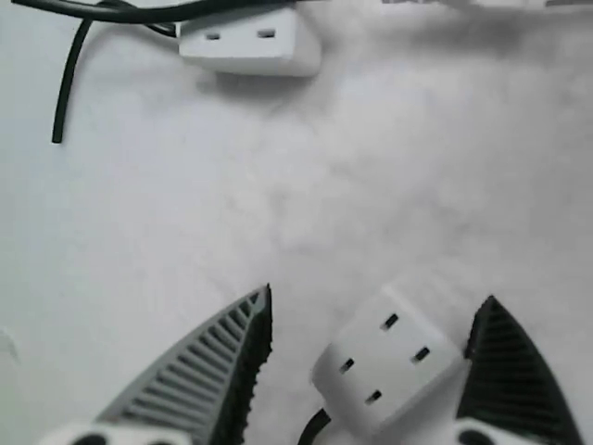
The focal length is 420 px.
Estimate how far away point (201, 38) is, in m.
0.141
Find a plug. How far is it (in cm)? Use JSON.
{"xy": [271, 41], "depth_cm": 12.7}
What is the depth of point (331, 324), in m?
0.155
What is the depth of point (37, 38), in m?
0.219
